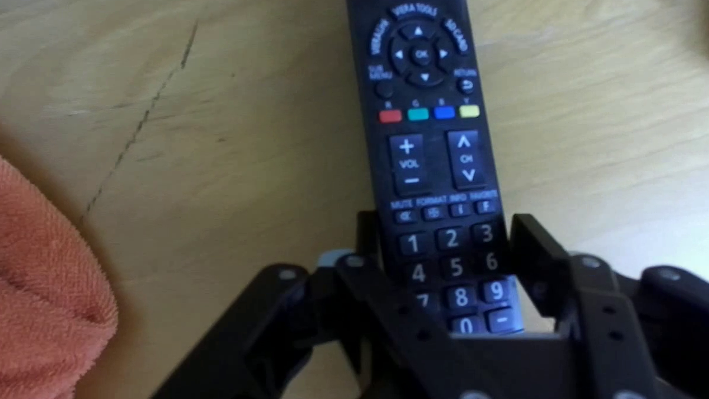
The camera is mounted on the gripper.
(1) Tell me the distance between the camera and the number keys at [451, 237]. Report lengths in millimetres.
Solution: around 152 mm
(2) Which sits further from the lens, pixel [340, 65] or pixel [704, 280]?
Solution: pixel [340, 65]
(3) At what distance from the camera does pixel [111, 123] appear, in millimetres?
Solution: around 196 mm
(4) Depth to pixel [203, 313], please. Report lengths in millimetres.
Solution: around 189 mm
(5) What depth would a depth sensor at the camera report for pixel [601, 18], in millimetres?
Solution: around 194 mm
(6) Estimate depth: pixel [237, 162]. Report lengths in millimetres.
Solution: around 193 mm
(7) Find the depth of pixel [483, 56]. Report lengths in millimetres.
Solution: around 194 mm
